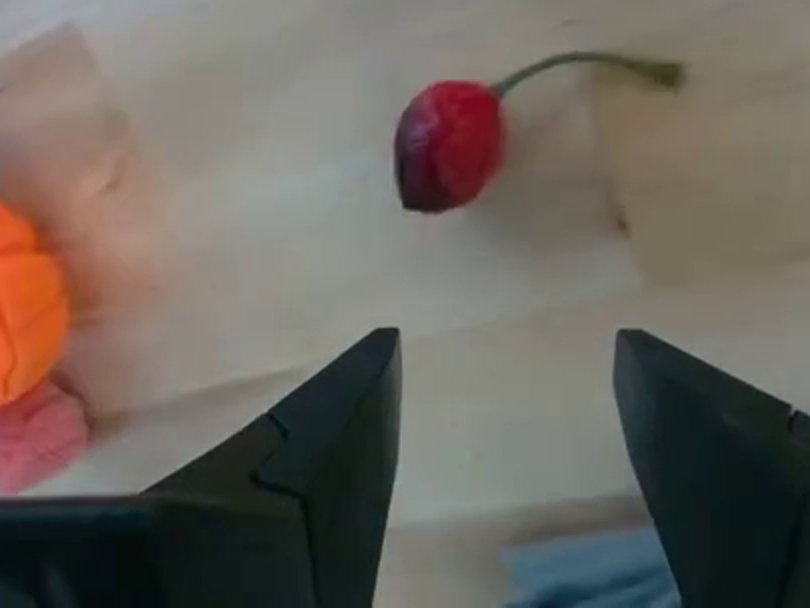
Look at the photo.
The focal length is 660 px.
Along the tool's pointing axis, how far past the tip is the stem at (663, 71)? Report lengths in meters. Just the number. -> 0.019
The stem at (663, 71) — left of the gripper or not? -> no
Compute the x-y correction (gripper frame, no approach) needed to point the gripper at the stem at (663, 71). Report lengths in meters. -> right 0.023, up 0.045
